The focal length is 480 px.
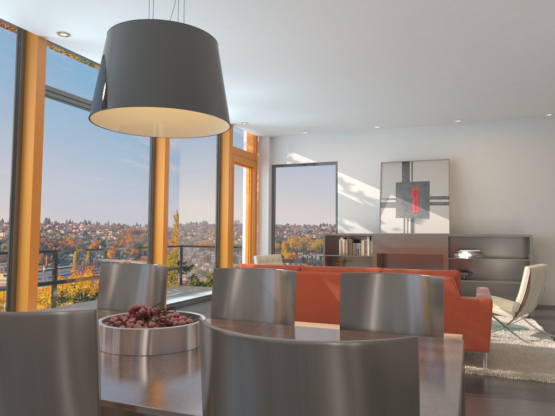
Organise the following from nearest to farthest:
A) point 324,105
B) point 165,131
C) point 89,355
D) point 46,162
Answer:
1. point 89,355
2. point 165,131
3. point 46,162
4. point 324,105

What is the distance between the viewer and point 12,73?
4.82 metres

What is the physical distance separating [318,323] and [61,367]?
139 inches

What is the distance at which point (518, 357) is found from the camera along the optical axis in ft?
14.4

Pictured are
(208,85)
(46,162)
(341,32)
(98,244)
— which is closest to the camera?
(208,85)

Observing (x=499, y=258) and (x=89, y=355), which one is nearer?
(x=89, y=355)

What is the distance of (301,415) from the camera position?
33.8 inches

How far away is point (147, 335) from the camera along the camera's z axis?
68.5 inches

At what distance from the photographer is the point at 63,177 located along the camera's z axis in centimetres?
540

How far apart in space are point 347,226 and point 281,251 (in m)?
1.48

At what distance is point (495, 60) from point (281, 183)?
519cm

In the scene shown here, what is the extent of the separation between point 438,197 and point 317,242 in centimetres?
248

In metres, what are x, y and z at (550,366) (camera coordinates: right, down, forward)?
(2.32, 1.39, 4.08)

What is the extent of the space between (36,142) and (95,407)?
169 inches

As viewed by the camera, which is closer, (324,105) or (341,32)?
(341,32)

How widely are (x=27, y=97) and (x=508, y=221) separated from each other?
745cm

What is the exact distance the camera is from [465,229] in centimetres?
849

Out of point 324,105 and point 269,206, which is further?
point 269,206

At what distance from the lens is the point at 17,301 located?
4.77 m

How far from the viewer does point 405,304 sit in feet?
7.52

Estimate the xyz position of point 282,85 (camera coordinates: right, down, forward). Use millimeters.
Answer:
(70, -1594, 6491)

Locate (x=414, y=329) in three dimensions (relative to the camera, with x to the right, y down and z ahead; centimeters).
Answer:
(64, 58, 224)

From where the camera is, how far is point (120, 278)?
114 inches
